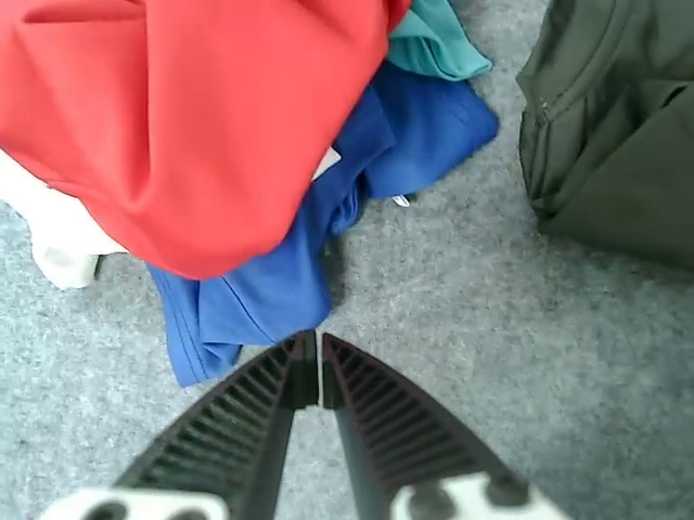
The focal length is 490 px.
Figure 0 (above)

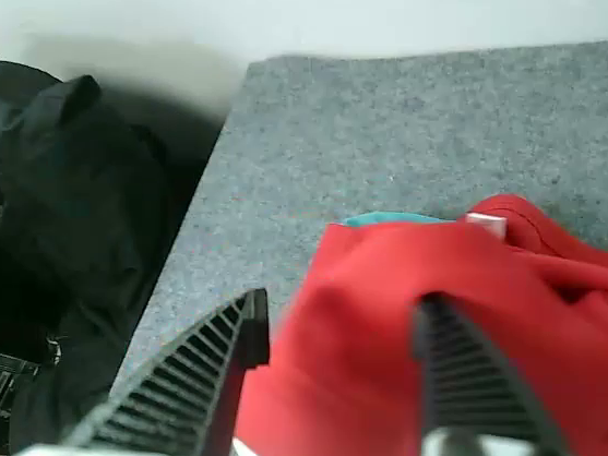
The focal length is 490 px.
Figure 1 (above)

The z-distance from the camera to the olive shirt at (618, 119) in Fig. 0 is 0.223 m.
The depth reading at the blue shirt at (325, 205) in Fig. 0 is 0.248 m.
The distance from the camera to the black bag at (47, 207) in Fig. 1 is 0.512 m.
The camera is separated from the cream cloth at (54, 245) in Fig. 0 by 0.279 m.
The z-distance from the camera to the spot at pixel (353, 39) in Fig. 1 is 0.470 m.
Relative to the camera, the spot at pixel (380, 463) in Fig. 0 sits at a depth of 0.085 m.
